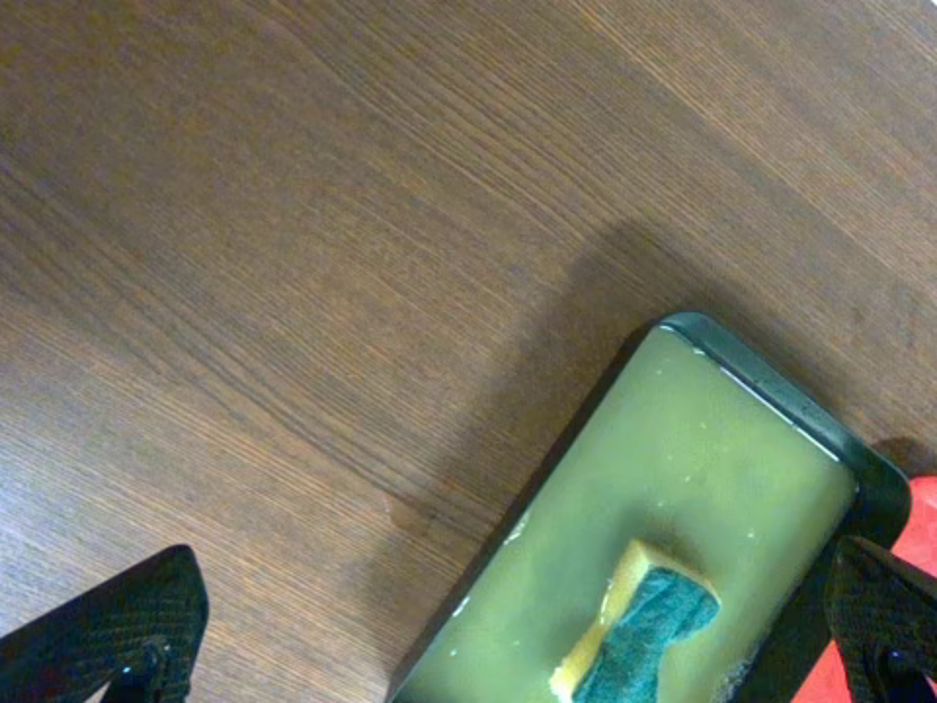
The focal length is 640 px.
Which direction, left or right, do you sweep the sponge @ 660,604 to get it farther from the gripper, as the camera sees it?
Answer:
right
Should someone who says the sponge @ 660,604 appears right of the gripper in the wrist camera view be corrected?
Answer:
no
